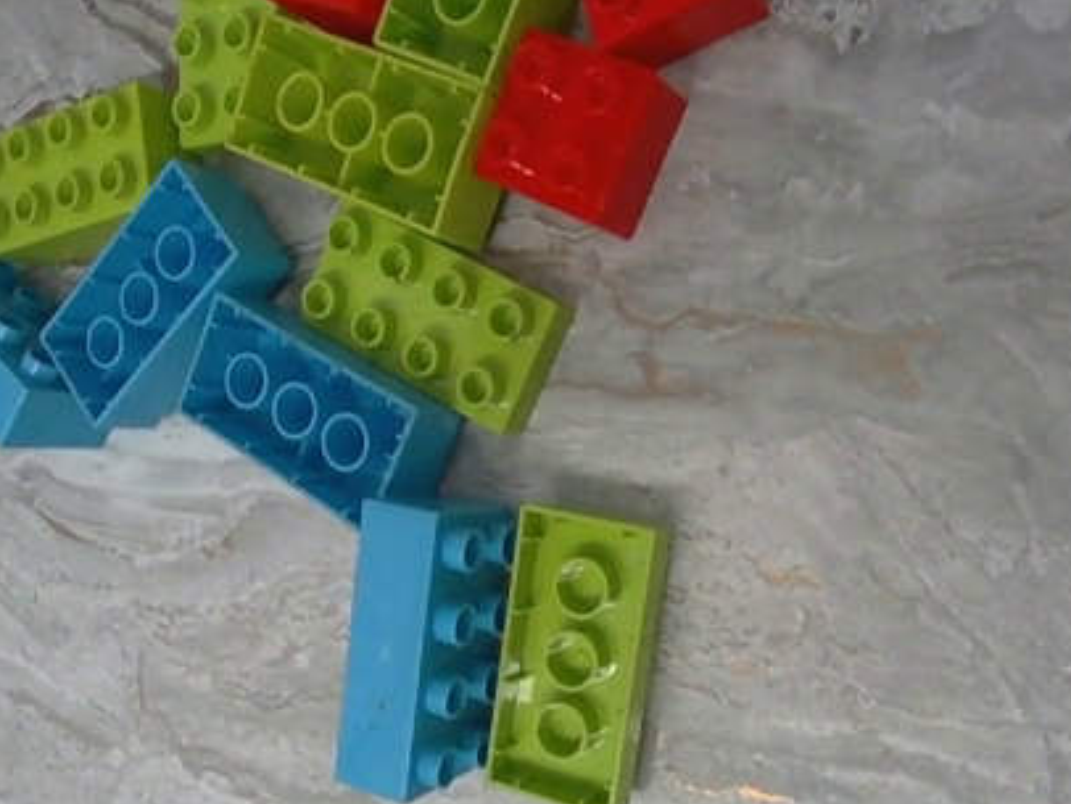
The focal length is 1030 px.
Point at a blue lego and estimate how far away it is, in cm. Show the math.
Location: (196, 241)
Edge pixels: (80, 396), (246, 198)
Size in the image = sqrt((246 - 80)**2 + (396 - 198)**2) = 258 px
Actual size ~ 6.7 cm
Distance = focal length * actual size / size in the image = 1030 * 6.7 / 258 = 26.7 cm
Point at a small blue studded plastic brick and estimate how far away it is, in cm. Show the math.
Location: (431, 591)
Edge pixels: (409, 799), (441, 505)
Size in the image = sqrt((441 - 409)**2 + (799 - 505)**2) = 296 px
Actual size ~ 6.3 cm
Distance = focal length * actual size / size in the image = 1030 * 6.3 / 296 = 21.9 cm
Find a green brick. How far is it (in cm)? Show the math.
Location: (589, 573)
Edge pixels: (556, 803), (597, 516)
Size in the image = sqrt((597 - 556)**2 + (803 - 516)**2) = 290 px
Actual size ~ 6.3 cm
Distance = focal length * actual size / size in the image = 1030 * 6.3 / 290 = 22.4 cm
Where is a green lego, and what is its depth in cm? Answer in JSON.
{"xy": [61, 177], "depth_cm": 26.2}
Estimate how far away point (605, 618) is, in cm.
22.2
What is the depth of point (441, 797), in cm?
25.2
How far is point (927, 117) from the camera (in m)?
0.197
